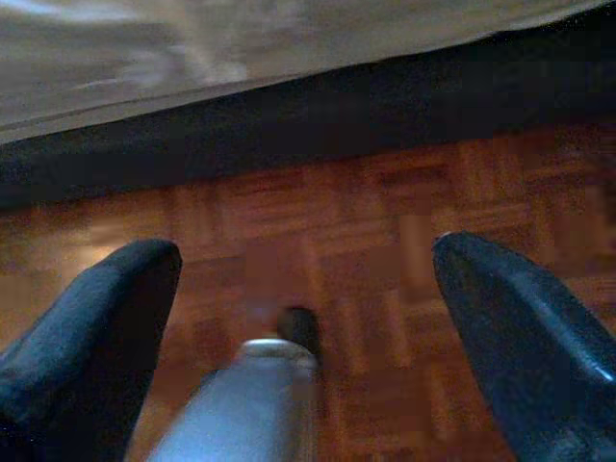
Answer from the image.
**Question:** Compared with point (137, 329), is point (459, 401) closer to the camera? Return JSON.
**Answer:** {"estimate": false}

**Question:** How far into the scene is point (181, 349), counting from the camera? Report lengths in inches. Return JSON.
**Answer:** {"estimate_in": 26.4}

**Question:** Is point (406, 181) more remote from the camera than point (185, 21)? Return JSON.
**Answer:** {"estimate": true}

